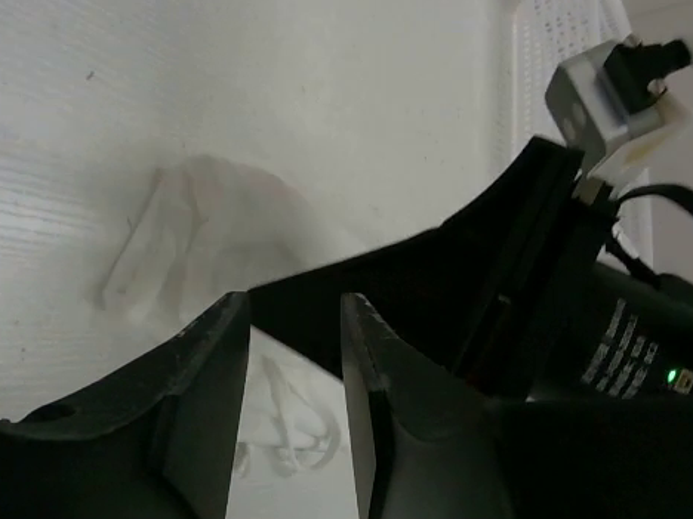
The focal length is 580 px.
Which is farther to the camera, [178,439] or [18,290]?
[18,290]

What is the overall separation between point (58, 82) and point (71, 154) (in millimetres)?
30

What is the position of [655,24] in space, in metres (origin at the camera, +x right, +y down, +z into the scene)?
(0.435, -0.333, 0.826)

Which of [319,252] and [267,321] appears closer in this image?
[267,321]

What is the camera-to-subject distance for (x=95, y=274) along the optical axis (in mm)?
231

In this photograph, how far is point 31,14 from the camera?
216mm

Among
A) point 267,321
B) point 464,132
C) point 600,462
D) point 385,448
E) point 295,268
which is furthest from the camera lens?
point 464,132

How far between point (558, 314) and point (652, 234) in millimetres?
705

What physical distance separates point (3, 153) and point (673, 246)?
2.628 ft

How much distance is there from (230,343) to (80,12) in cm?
18.5

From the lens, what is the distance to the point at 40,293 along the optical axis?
0.697 feet

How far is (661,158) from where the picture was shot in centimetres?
80.5

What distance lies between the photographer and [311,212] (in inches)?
13.91

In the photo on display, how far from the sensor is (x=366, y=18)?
427mm

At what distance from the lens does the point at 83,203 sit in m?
0.230

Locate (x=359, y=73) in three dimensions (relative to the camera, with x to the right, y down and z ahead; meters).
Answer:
(0.009, -0.134, 0.411)

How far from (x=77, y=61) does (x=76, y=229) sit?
7.1cm

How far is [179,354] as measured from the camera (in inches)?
3.88

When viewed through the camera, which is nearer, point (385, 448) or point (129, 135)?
point (385, 448)

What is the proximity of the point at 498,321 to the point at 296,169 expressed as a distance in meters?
0.191

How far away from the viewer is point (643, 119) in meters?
0.204

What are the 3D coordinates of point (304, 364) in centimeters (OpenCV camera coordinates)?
(-2.5, 6.1, 33.6)

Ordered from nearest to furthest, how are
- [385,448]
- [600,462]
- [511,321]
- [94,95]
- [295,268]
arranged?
[600,462], [385,448], [511,321], [94,95], [295,268]
